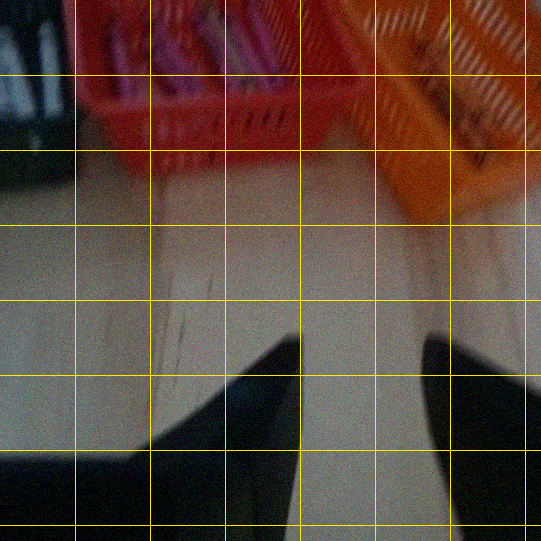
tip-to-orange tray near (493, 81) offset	9.4 centimetres right, 6.1 centimetres up, 21.7 centimetres forward.
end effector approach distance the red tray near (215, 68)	18.8 centimetres.
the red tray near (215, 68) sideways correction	6.7 centimetres left.
